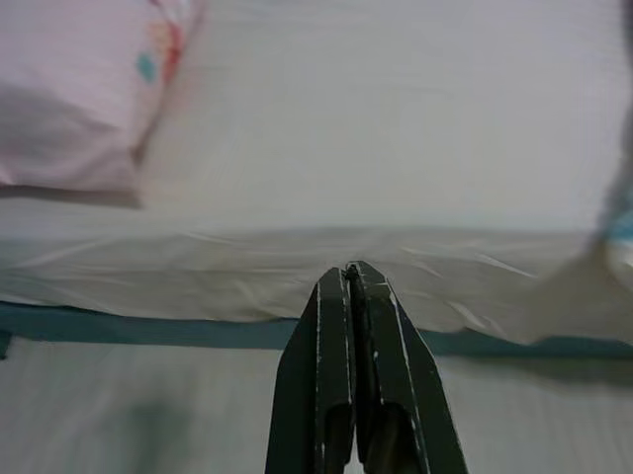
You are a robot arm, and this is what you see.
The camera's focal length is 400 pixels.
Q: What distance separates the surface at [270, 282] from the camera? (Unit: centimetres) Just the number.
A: 47.2
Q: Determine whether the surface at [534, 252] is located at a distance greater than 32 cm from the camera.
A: yes
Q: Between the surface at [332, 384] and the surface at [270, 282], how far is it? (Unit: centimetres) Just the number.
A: 41.1
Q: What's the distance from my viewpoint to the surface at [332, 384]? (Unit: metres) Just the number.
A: 0.067
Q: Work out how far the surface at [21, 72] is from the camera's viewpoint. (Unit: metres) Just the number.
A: 0.375
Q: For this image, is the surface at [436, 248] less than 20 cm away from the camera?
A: no
